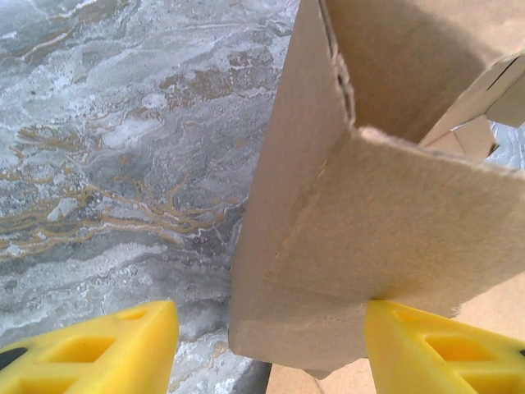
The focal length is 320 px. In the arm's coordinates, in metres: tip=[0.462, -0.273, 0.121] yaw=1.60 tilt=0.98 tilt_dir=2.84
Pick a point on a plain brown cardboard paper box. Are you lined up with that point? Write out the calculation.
Plain brown cardboard paper box: at (362, 215)
Where the gripper would land if lowered vertically: (190, 335)
Gap right in the picture ≈ -0.002 m
Gap up in the picture ≈ 0.016 m
Picture right, in the arm's axes = (cos(yaw), sin(yaw)) = (cos(1.60), sin(1.60)) = (-0.029, 1.000)
Picture up, in the arm's axes = (-sin(yaw), cos(yaw)) = (-1.000, -0.029)
Move = gap right × picture right + gap up × picture up = -0.002 × (-0.029, 1.000) + 0.016 × (-1.000, -0.029) = (-0.016, -0.002) m
Target = tip + move = (0.462, -0.273) + (-0.016, -0.002) = (0.446, -0.275) m
Length of the move = √((-0.016)² + (-0.002)²) = 0.016 m
Lined up (within 0.02 m)? 0.016 < 0.02, so yes
